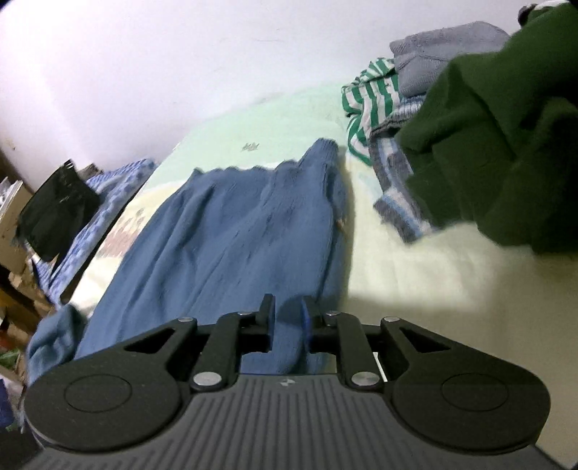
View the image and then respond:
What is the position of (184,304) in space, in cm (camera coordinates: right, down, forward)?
(-9.5, 6.4, 22.8)

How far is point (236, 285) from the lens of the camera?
0.214m

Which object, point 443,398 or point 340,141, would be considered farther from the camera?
point 340,141

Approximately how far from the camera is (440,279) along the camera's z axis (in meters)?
0.170

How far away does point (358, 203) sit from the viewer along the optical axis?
24.6 centimetres

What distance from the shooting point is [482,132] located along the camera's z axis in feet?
0.486

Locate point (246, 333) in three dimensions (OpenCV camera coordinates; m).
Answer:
(-0.014, 0.032, 0.084)

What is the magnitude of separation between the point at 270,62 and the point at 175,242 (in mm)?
380

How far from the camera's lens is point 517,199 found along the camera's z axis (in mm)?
125

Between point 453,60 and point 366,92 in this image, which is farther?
point 366,92

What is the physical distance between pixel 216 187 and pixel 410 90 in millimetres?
254

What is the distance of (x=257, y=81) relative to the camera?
0.474 meters

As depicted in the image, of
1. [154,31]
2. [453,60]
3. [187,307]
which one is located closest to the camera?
[453,60]

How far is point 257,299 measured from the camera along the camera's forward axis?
0.636ft

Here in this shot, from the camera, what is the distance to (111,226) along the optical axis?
0.549 metres

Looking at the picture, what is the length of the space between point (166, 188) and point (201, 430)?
44.1 centimetres

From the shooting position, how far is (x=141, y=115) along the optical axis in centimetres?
60.3

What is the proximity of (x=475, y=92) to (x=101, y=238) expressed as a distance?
683mm

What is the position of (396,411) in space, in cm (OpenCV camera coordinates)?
(2.2, 3.7, 4.4)

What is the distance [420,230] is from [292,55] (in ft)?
1.324

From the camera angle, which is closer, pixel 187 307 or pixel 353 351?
pixel 353 351

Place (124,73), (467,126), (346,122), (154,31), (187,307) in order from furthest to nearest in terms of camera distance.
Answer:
(124,73)
(154,31)
(346,122)
(187,307)
(467,126)

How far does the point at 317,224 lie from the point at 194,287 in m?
0.126
